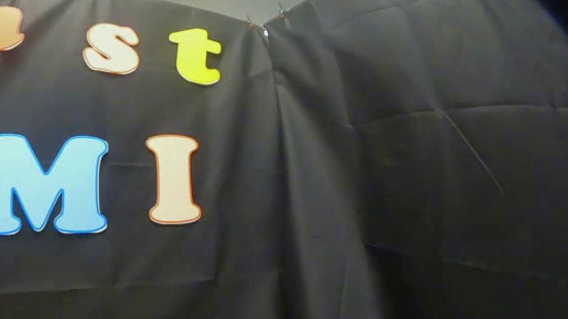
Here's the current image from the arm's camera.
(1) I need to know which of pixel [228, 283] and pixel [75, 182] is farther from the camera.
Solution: pixel [228, 283]
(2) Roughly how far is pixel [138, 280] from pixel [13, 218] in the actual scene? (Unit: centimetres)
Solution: 39.4 cm
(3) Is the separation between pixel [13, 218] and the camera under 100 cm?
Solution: yes
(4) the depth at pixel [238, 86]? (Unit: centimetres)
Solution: 119.2 cm
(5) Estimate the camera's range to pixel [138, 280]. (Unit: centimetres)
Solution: 77.4 cm
